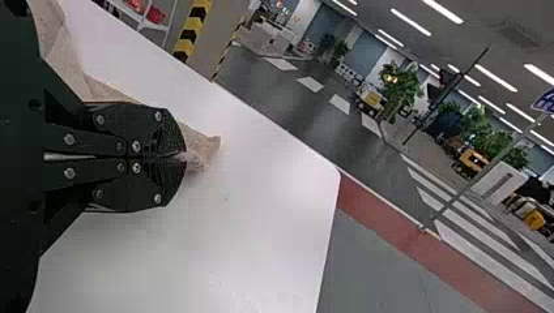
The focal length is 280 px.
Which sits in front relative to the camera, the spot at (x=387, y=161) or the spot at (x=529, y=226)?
spot at (x=387, y=161)
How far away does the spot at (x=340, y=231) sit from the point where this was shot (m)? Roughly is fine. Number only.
2.1
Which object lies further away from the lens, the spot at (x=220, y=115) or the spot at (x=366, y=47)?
spot at (x=366, y=47)
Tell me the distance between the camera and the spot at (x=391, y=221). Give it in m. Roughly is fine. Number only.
2.8
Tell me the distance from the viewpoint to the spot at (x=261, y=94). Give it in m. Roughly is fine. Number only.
4.0
